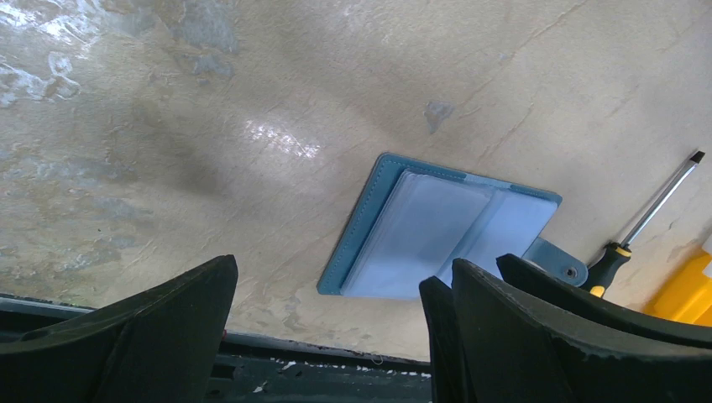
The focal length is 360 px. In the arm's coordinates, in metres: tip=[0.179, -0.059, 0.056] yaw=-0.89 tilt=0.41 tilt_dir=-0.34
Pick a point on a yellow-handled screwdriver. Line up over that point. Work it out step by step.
Yellow-handled screwdriver: at (616, 251)
Spot straight below the gripper: (310, 196)
Gap right in the picture: about 0.280 m
Gap up in the picture: about -0.120 m
Picture right, in the arm's axes = (cos(yaw), sin(yaw)) = (cos(-0.89), sin(-0.89)) = (0.629, -0.777)
Picture up, in the arm's axes = (-sin(yaw), cos(yaw)) = (0.777, 0.629)
Move = gap right * picture right + gap up * picture up = 0.280 * (0.629, -0.777) + (-0.120) * (0.777, 0.629) = (0.083, -0.293) m
Goal = tip + move = (0.179, -0.059) + (0.083, -0.293) = (0.262, -0.352) m
Length of the move = sqrt(0.083^2 + (-0.293)^2) = 0.305 m
Already lined up (within 0.02 m)? 0.305 >= 0.02, so no
